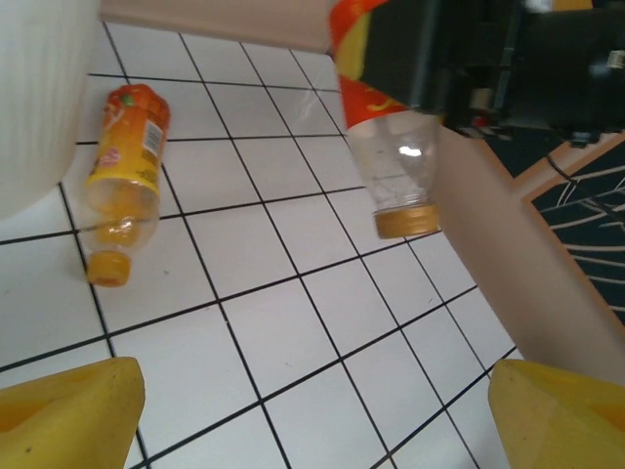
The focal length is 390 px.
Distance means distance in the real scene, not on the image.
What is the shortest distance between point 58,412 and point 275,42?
0.714m

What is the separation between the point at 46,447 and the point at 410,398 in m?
0.415

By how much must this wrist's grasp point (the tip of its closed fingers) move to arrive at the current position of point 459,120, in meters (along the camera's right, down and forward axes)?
(0.081, -0.098, 0.119)

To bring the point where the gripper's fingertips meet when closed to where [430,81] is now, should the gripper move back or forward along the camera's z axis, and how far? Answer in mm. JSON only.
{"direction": "forward", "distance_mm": 96}

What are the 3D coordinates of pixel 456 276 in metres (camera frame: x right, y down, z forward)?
(0.217, 0.058, 0.574)

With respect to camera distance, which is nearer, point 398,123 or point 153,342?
point 398,123

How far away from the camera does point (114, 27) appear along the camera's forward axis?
0.493 metres

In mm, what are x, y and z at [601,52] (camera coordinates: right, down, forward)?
(128, -81, 169)

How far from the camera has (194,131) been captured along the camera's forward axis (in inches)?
18.47

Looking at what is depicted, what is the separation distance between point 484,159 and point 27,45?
0.592m

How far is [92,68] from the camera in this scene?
0.441m

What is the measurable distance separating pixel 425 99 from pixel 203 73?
1.398ft

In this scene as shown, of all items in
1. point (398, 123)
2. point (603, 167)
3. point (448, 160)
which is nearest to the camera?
point (398, 123)

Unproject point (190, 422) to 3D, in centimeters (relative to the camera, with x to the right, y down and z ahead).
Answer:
(-9.6, 14.8, 30.6)

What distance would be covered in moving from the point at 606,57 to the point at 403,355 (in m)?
0.354

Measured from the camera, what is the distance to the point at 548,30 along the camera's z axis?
180mm

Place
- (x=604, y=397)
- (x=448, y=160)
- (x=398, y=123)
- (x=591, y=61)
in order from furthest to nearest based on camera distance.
1. (x=448, y=160)
2. (x=398, y=123)
3. (x=591, y=61)
4. (x=604, y=397)

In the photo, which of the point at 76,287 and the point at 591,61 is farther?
the point at 76,287

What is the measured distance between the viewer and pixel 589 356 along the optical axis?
54.5 centimetres

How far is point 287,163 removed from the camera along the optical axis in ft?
1.707

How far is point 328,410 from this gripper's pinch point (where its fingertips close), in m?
0.304

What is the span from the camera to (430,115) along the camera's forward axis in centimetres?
21.7

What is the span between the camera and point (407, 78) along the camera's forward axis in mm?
191

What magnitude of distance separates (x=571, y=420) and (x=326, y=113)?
609 mm

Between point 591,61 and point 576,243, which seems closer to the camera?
point 591,61

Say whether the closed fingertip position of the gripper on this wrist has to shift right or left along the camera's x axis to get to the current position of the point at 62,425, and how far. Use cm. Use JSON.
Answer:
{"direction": "left", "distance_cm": 4.4}

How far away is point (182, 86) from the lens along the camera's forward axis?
19.60 inches
